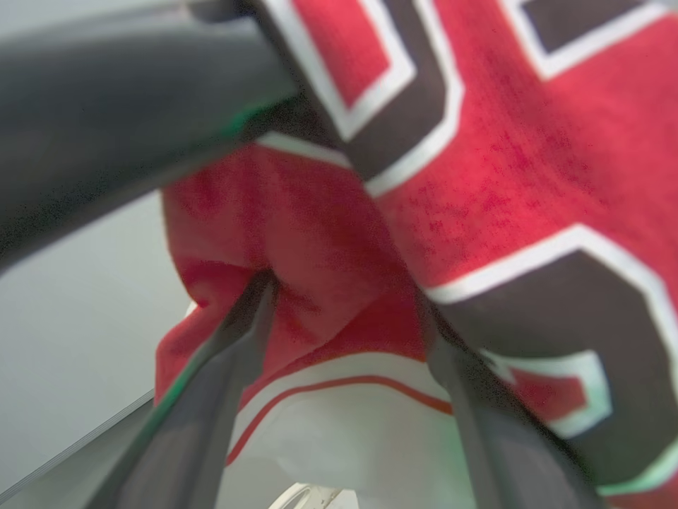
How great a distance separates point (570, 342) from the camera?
0.188ft

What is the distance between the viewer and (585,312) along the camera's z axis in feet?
0.187

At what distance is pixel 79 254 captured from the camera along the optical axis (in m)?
0.449

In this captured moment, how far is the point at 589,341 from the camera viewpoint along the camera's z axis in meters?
0.057

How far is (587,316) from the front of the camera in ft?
0.187

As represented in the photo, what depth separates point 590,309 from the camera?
57 mm

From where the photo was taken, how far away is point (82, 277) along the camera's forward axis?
454 millimetres

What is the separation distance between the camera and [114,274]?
0.477 meters
